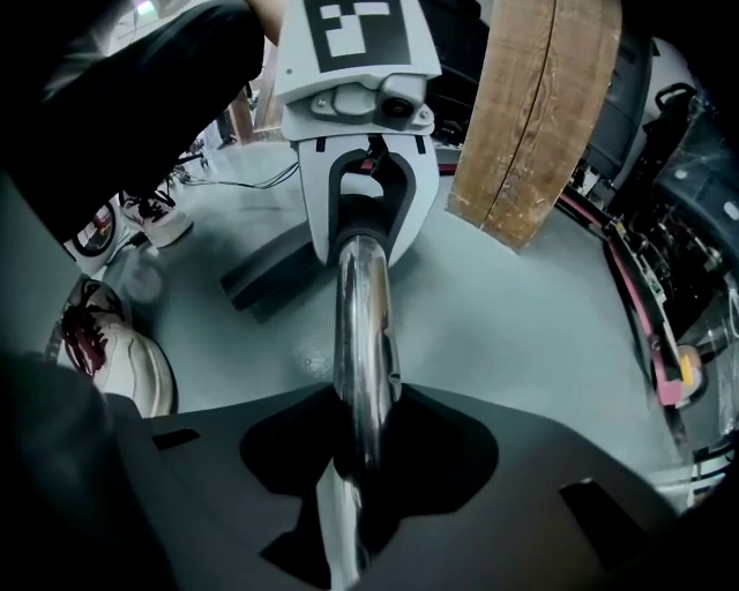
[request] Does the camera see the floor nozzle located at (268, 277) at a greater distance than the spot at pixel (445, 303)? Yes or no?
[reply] No
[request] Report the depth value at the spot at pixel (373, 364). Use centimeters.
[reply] Looks like 8.6 cm.
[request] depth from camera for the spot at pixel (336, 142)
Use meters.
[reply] It's 0.094 m away.
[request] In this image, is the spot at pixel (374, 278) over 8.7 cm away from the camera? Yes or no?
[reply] Yes
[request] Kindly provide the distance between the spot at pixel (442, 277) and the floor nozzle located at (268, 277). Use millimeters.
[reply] It comes to 185 mm.
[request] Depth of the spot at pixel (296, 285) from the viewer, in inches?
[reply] Estimated at 7.3 in.
